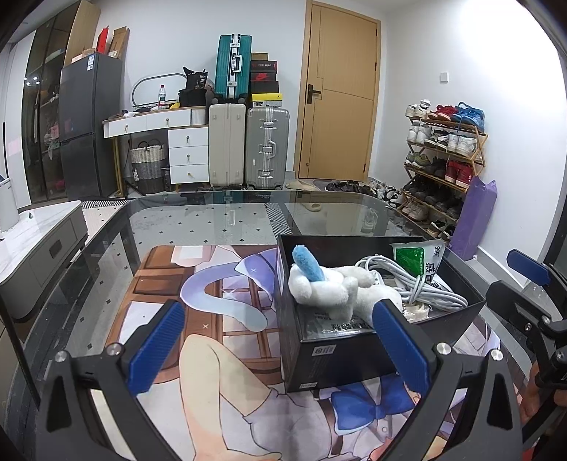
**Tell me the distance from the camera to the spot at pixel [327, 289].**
0.13 m

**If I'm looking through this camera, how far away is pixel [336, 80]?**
1.99 m

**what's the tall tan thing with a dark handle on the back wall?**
a door

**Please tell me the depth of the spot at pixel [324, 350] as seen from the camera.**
0.11 m

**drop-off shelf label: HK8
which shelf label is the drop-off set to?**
HK8

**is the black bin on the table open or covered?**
It's open at the top, with things visible inside.

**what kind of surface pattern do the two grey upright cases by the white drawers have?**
vertical ridges

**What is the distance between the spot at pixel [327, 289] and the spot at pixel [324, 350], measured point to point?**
0.04 m

